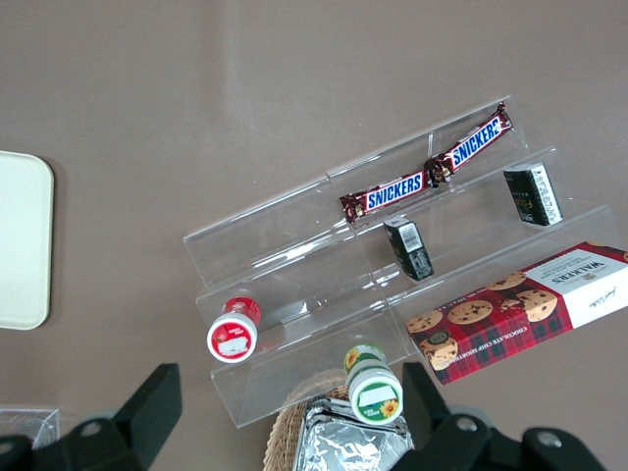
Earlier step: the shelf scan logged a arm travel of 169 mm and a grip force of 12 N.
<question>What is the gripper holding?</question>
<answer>The gripper doesn't appear to be holding anything.</answer>
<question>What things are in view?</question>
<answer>A clear tiered stand, two candy bars, two small black boxes, two small bottles, a red plaid cookie box, a woven basket with a foil package, a pale tray or board, and part of a clear container.</answer>
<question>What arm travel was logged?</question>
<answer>169 mm</answer>
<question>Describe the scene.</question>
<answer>A clear tiered stand sits on a plain grey-brown surface, with wrapped candy bars, small black boxes and white-capped bottles on it. A red plaid cookie box is at the right, and a silver foil package rests in a woven basket near the bottom. A pale rounded board or tray is at the left edge, and black gripper fingers show at the bottom.</answer>
<question>Estimate depth: the cookie box @ (519, 309). Use cm.</question>
<answer>Around 37 centimetres</answer>
